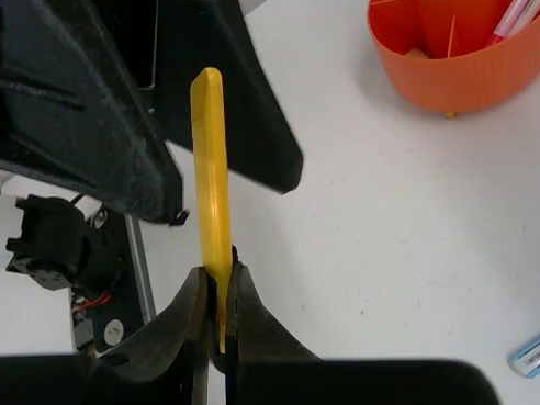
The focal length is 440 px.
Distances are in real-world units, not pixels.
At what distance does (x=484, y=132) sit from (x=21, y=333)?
0.622 m

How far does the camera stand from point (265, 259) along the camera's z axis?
45.4cm

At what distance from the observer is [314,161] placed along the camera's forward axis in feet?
1.565

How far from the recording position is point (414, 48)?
430mm

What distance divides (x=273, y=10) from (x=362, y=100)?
8.86 inches

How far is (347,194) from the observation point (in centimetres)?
44.3

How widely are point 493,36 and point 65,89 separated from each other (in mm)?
356

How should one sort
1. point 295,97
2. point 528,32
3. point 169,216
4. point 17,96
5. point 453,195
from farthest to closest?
point 295,97 → point 453,195 → point 528,32 → point 17,96 → point 169,216

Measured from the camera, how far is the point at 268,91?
142 millimetres

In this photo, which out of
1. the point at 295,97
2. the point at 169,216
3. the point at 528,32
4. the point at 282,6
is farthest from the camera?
the point at 282,6

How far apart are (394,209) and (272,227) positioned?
0.414ft

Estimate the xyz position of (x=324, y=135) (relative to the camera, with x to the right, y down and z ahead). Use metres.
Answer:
(0.059, -0.073, 0.486)

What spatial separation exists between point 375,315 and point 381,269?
1.64 inches

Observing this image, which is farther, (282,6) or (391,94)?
(282,6)

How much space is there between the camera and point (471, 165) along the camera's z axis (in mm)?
399

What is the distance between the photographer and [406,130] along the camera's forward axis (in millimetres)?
443

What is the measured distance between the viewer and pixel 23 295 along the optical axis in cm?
61.1

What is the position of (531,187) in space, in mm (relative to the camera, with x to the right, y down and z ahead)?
(214, -12, 370)

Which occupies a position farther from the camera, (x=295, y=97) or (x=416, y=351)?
(x=295, y=97)

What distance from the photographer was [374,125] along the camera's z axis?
1.515ft

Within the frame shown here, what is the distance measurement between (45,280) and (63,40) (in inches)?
16.21

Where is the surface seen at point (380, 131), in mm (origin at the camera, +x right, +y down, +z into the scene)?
(112, -73, 456)
